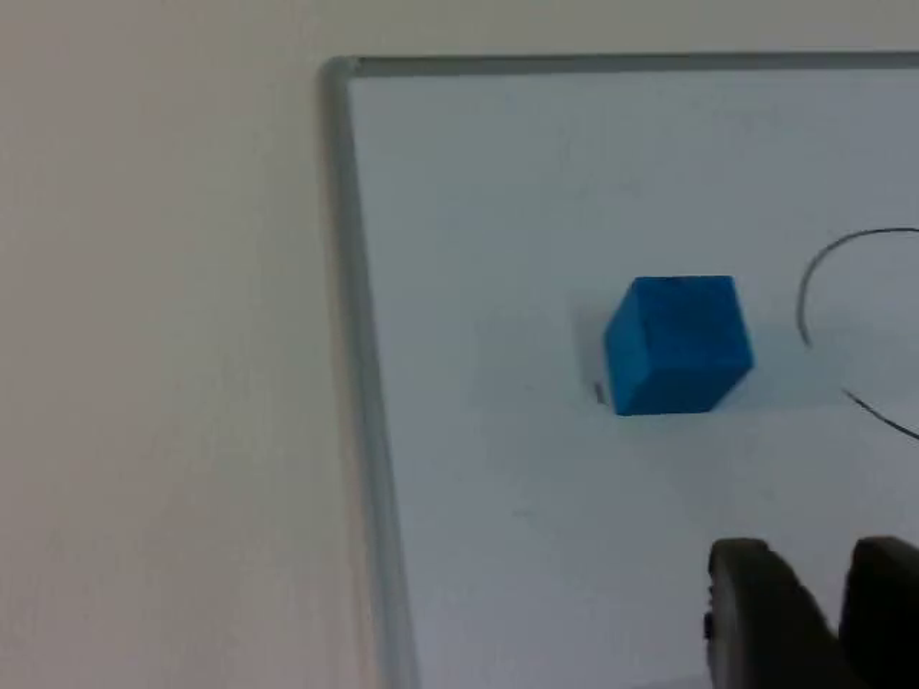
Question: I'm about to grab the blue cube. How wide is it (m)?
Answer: around 0.073 m

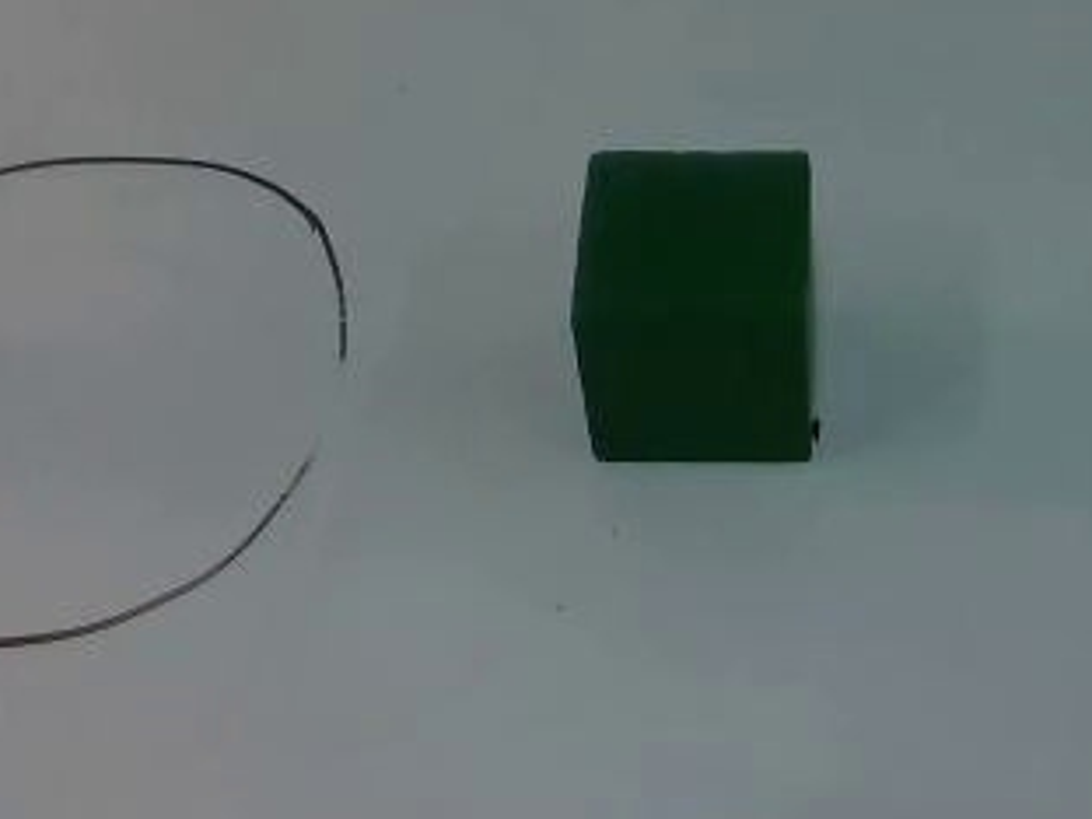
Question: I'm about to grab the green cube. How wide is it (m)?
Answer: around 0.049 m

